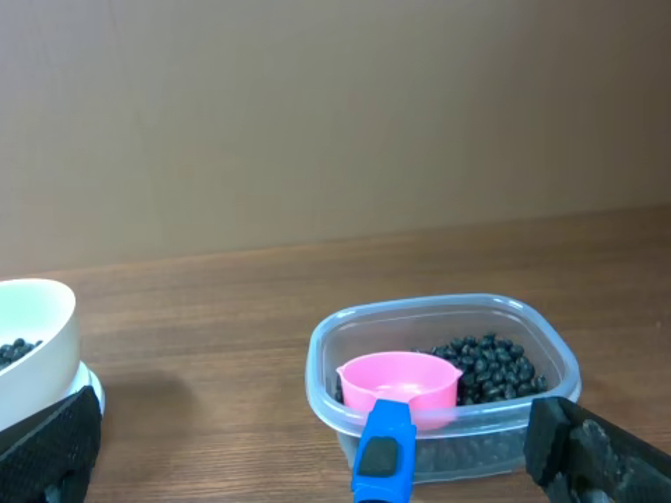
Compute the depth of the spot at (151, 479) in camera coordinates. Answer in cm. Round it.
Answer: 31 cm.
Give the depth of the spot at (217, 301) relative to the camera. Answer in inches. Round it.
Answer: 20 in.
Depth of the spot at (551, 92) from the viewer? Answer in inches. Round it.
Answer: 22 in.
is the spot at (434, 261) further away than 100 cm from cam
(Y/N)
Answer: N.
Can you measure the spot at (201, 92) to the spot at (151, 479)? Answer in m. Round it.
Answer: 0.43 m.
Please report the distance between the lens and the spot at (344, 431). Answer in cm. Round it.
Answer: 25 cm.
